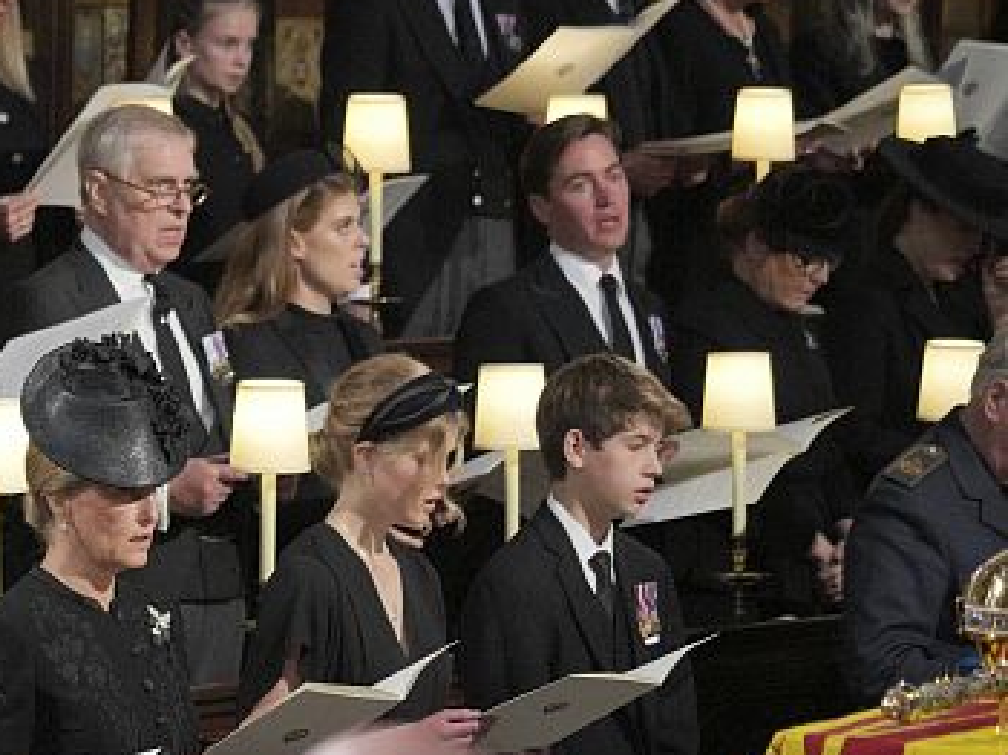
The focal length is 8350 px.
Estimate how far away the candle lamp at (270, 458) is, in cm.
1365.1
